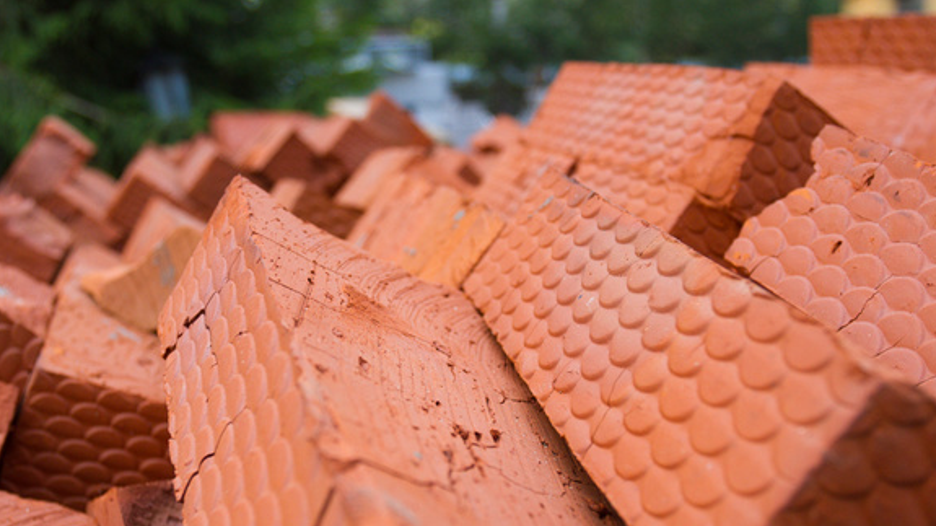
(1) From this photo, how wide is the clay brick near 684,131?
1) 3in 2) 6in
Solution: 2
